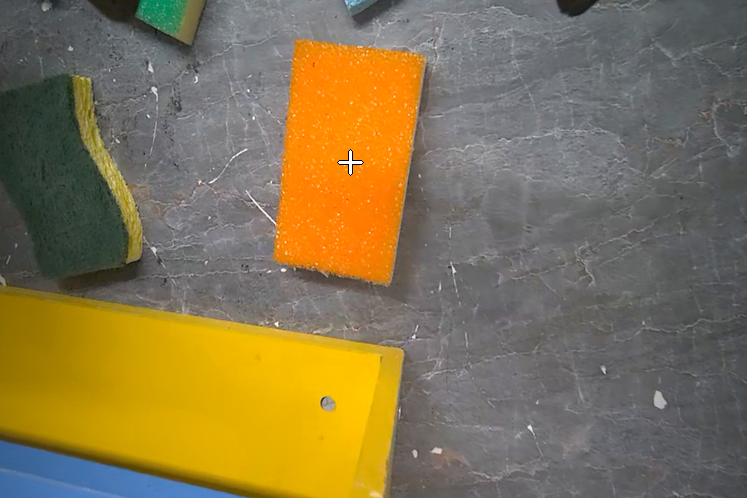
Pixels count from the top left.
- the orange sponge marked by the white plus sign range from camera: 23.9 centimetres
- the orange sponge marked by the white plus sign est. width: 6.9 centimetres
